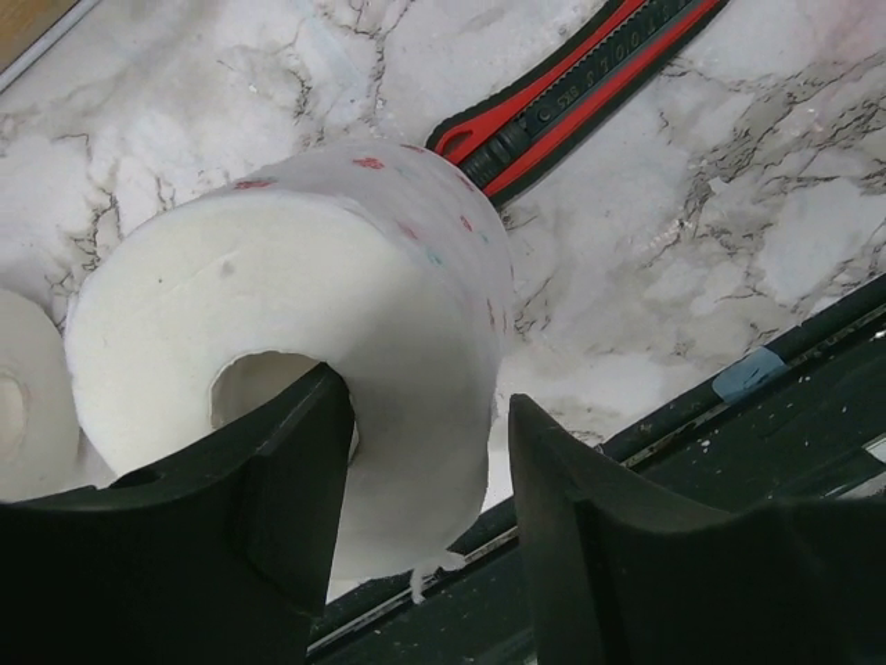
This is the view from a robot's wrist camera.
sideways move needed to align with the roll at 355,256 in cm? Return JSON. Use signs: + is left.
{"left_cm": 1.3}
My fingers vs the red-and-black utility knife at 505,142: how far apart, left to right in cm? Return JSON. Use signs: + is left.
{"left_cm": -2.9}
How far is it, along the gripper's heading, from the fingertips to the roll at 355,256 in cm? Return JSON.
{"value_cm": 0.7}
